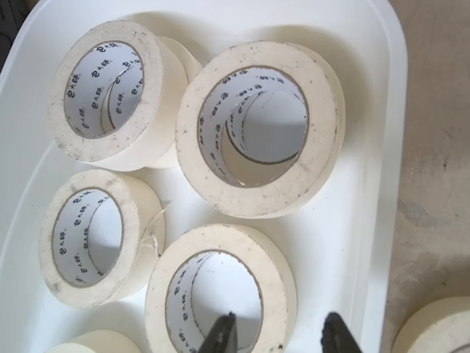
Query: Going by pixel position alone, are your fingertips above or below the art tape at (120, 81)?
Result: below
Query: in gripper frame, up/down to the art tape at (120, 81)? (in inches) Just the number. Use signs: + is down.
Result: -1.2
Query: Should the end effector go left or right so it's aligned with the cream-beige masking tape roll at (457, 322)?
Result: right
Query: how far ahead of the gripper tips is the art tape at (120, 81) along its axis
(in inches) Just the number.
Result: 8.9
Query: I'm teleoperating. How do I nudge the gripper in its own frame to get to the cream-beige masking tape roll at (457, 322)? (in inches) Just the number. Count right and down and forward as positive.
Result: (4.4, 2.9, 2.3)
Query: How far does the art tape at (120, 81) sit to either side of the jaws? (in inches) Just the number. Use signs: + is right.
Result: -6.2
